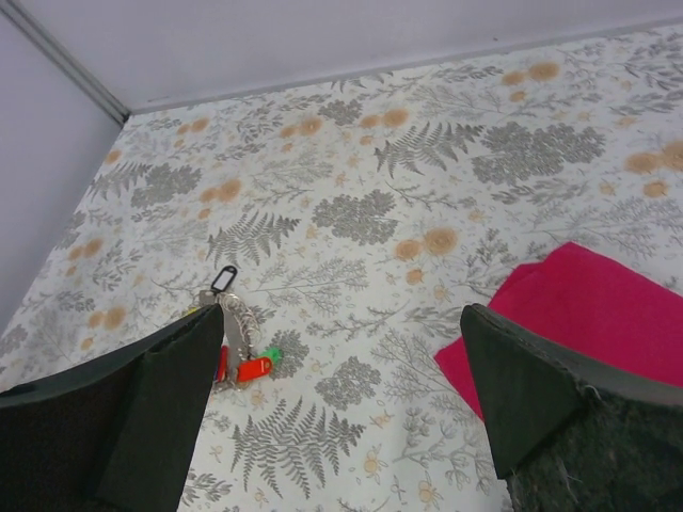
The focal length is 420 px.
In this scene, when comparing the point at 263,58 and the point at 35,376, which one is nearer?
the point at 35,376

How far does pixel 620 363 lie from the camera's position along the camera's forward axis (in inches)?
14.10

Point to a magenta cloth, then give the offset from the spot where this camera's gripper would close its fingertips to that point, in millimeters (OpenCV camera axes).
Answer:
(598, 309), offset (232, 26, 230)

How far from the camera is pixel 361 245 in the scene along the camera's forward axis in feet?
1.774

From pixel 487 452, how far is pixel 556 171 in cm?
33.1

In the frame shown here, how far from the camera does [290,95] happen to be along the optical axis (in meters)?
0.758

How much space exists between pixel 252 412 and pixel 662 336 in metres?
0.415

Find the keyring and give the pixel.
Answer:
[237,316]

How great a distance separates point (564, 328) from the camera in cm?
38.2

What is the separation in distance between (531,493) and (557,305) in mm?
335

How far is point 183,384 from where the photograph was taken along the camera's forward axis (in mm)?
113

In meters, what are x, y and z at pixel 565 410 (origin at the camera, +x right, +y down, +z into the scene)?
(0.043, 0.029, 0.081)

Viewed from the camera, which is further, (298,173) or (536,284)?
(298,173)

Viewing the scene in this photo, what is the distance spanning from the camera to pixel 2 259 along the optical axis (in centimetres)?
76.1

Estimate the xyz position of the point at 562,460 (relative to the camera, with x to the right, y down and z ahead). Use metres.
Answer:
(0.043, 0.040, 0.082)

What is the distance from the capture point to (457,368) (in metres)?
0.415

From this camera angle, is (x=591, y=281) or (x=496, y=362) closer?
(x=496, y=362)

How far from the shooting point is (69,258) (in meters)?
0.744

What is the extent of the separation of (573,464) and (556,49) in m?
0.671
